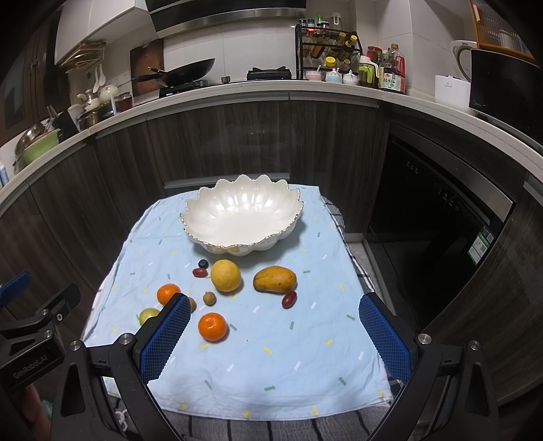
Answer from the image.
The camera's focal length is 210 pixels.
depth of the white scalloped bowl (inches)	21
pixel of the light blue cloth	(271, 366)
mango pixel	(275, 278)
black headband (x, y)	no black headband in this image
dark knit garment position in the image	no dark knit garment visible
